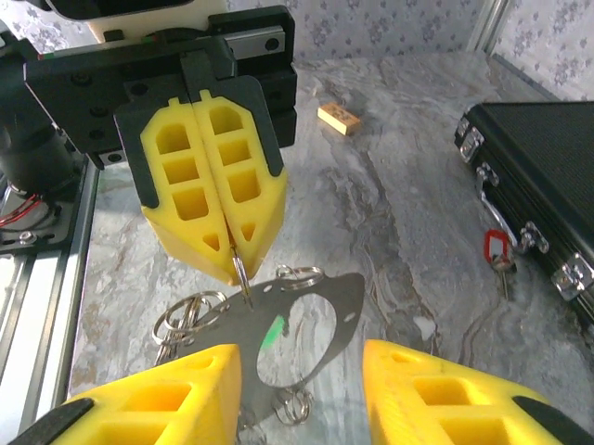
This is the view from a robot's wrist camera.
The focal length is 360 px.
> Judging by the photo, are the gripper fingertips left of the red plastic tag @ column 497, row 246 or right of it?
Left
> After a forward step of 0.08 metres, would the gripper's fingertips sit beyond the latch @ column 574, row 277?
No
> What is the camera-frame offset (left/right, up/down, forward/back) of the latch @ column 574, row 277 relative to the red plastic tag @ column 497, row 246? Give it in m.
Right 0.029 metres, down 0.023 metres, back 0.069 metres
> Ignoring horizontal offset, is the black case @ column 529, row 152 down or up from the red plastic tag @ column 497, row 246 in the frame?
Up
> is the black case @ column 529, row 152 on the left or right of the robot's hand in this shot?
Right
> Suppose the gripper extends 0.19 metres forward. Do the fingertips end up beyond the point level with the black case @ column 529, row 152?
No
